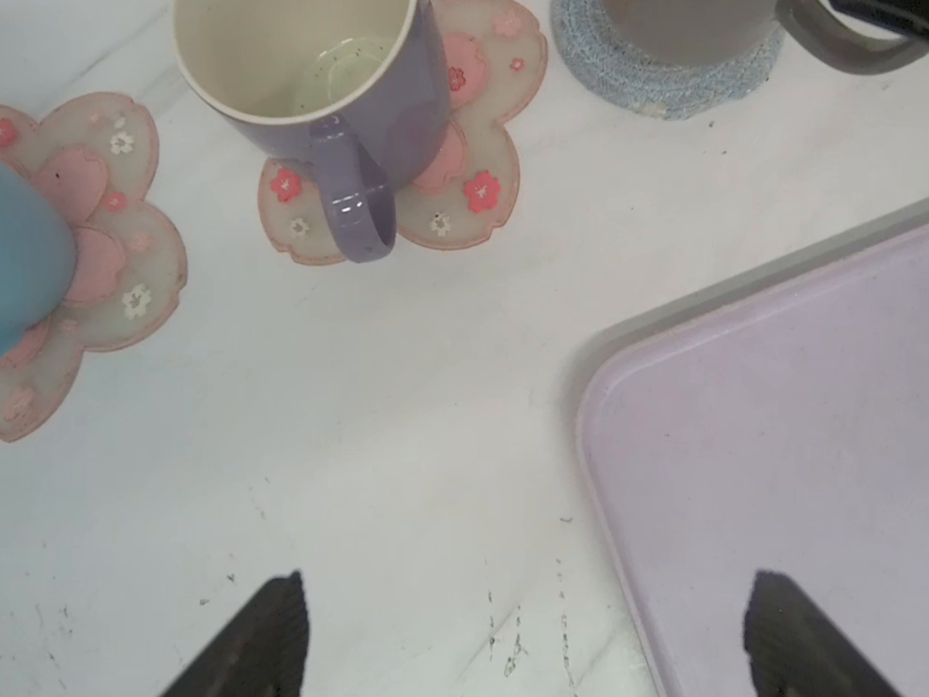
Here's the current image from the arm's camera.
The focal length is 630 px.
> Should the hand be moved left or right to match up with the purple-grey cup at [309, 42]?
left
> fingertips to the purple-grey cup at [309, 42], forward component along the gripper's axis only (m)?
0.233
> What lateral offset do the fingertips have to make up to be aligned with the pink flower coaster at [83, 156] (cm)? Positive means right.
-21.3
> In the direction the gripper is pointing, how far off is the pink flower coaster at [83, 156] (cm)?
22.8
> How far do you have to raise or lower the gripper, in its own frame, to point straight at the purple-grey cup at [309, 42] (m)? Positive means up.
0.040
